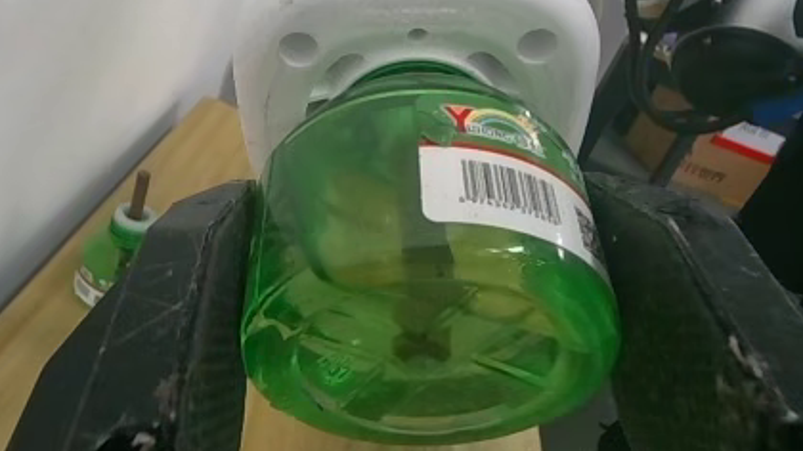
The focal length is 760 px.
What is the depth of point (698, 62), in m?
0.34
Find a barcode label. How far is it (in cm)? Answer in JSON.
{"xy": [467, 184], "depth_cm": 7.5}
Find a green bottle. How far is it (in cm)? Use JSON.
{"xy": [429, 302], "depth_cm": 7.3}
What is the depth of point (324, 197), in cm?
8.0
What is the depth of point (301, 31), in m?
0.10
